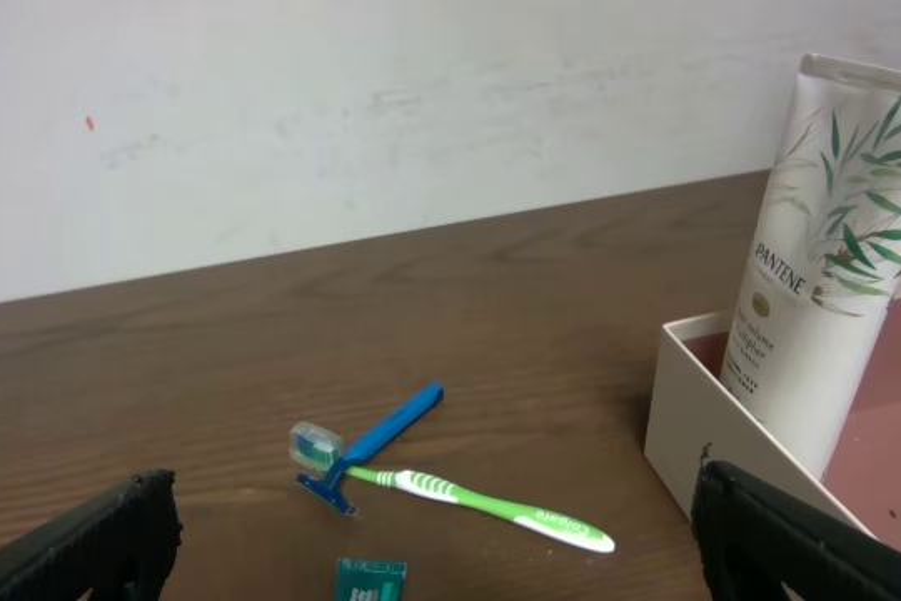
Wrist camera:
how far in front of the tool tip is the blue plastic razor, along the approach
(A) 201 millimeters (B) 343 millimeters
(A)
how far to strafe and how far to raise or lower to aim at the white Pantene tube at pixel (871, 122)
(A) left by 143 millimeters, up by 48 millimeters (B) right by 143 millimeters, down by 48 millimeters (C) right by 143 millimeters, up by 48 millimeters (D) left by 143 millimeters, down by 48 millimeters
(C)
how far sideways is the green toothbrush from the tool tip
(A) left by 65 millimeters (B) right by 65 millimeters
(A)
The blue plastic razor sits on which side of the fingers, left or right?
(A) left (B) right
(A)
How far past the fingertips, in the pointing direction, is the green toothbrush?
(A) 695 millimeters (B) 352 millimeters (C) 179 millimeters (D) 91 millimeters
(C)
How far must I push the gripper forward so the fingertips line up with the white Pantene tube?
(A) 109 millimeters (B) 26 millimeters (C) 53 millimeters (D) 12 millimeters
(A)
